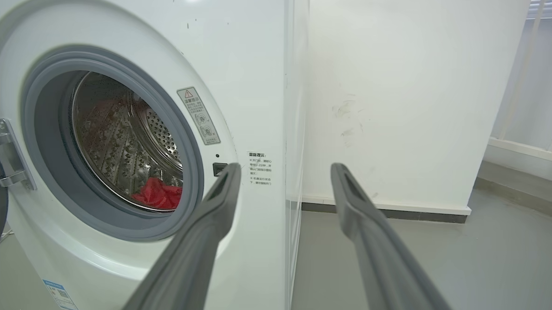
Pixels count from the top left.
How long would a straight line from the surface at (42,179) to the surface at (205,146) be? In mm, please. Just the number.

368

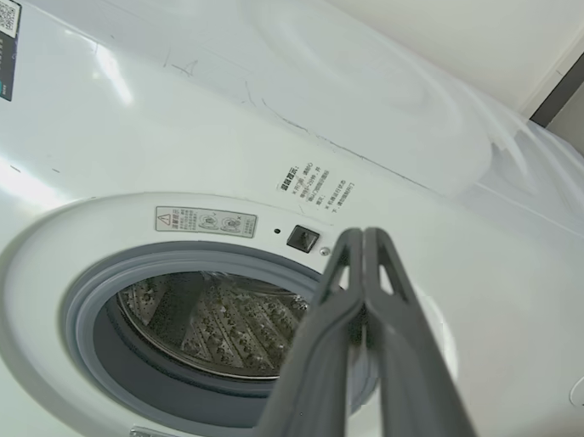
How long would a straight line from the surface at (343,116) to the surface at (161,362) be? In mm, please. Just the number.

451

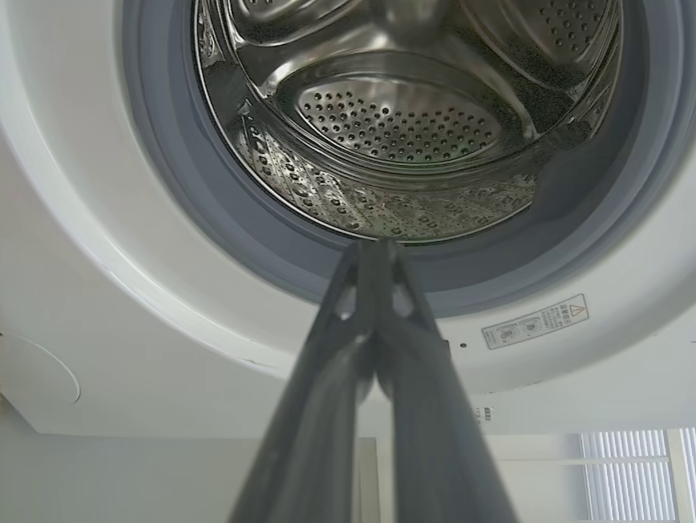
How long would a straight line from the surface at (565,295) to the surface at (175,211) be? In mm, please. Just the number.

299

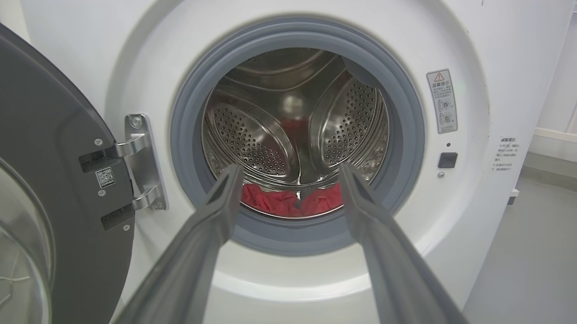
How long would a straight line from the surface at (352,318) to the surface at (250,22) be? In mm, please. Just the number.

501

